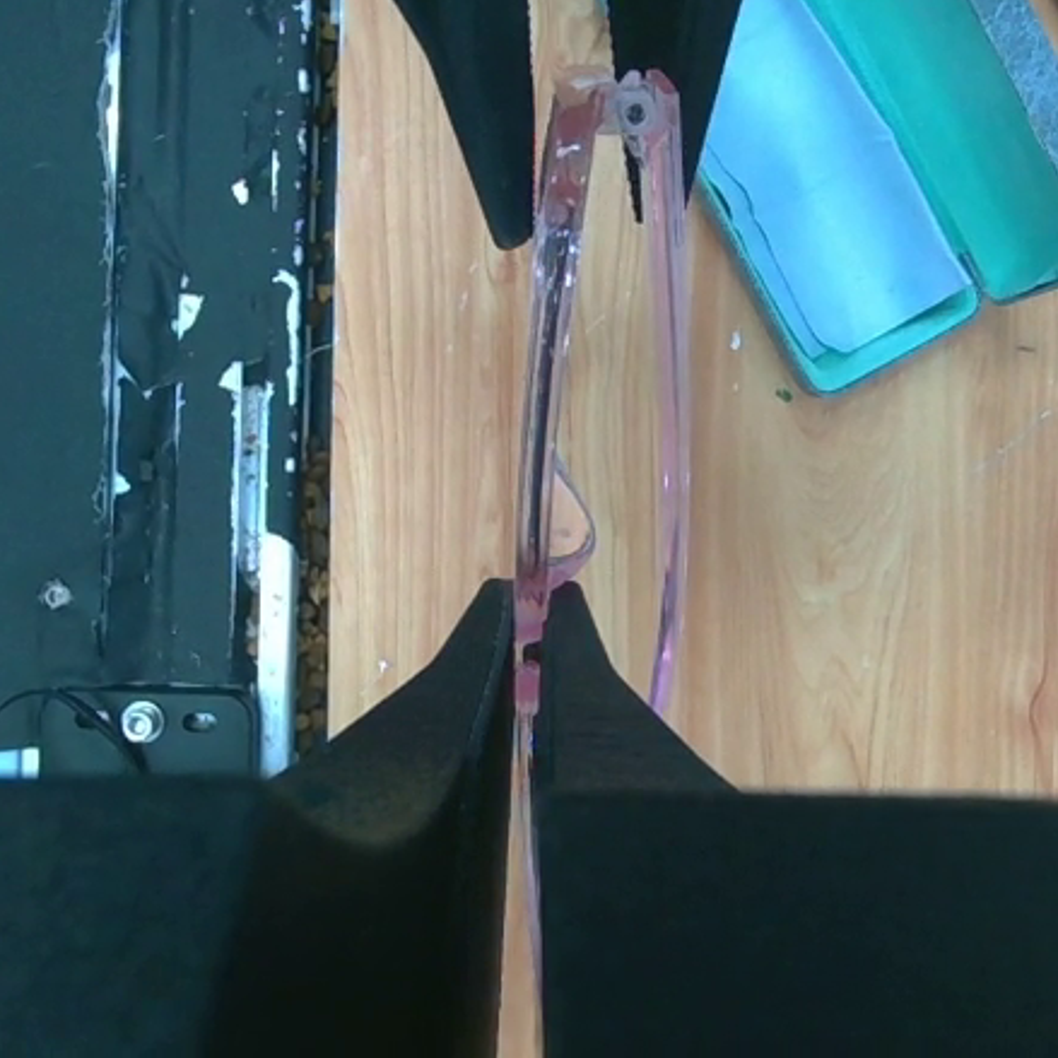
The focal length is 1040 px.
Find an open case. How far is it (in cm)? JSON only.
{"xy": [1011, 131], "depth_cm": 28.7}
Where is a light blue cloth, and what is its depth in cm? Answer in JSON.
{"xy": [820, 169], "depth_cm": 34.7}
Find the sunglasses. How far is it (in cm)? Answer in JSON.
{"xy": [676, 435], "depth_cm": 35.7}
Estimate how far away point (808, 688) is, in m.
0.363
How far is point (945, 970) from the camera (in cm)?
3.0
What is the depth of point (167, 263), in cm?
34.7
